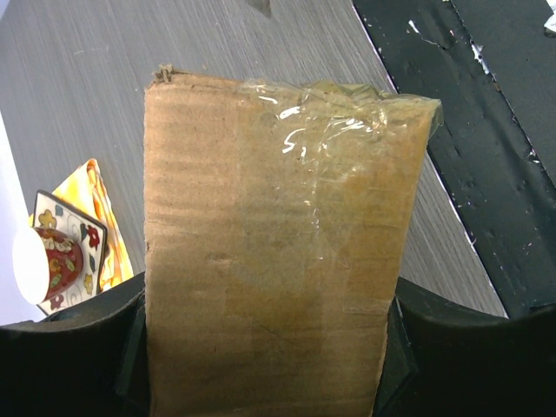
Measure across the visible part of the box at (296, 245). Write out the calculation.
Real size ≈ 5.9 cm
Endpoints: (145, 240), (402, 250)
Size in pixels = √((402 - 145)² + (250 - 240)²) = 257 px
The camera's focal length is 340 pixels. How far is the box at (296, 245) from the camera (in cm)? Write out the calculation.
Depth = focal length · real size / size in pixels = 340 · 5.9 / 257 = 7.8 cm
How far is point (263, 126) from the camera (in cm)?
7.3
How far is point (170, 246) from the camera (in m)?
0.076
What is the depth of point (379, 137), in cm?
7.4
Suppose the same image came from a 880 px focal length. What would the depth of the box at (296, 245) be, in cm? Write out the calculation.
Depth = focal length · real size / size in pixels = 880 · 5.9 / 257 = 20.2 cm
